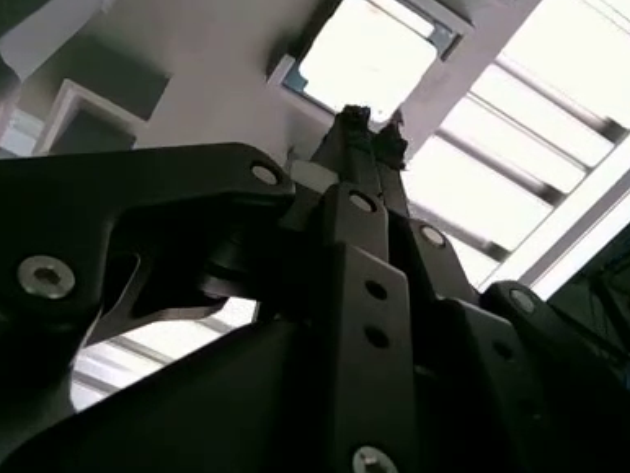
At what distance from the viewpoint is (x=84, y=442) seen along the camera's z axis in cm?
6.1

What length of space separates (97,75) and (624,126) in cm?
22.6

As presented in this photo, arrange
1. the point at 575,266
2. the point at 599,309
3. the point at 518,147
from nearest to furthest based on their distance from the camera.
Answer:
the point at 518,147
the point at 575,266
the point at 599,309

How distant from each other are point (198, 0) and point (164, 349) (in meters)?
0.20

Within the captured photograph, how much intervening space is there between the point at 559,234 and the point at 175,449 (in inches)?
11.40

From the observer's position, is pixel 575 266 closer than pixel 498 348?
No

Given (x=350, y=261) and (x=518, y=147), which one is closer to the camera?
(x=350, y=261)

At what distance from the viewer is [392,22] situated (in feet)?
0.79

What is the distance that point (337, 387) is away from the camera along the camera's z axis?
0.07m

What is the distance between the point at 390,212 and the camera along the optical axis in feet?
0.44

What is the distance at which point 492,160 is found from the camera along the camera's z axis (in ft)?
0.98

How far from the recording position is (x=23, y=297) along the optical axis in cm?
7.1

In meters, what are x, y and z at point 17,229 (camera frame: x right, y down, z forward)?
(-0.036, -0.001, 0.078)

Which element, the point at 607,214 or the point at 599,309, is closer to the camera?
the point at 607,214

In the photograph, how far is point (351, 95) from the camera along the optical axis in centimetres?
25.7

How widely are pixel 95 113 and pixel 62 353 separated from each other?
0.657 feet

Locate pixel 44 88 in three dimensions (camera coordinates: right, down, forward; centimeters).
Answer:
(-11.5, -6.3, 27.1)

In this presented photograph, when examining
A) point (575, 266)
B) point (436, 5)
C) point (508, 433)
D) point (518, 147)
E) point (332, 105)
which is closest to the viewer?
point (508, 433)

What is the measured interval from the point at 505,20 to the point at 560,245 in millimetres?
125

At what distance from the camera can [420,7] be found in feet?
0.78

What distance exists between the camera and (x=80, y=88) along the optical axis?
23.0 centimetres

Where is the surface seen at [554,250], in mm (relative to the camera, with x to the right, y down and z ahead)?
(120, 7, 327)

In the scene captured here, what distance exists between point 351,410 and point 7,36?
4.74 inches
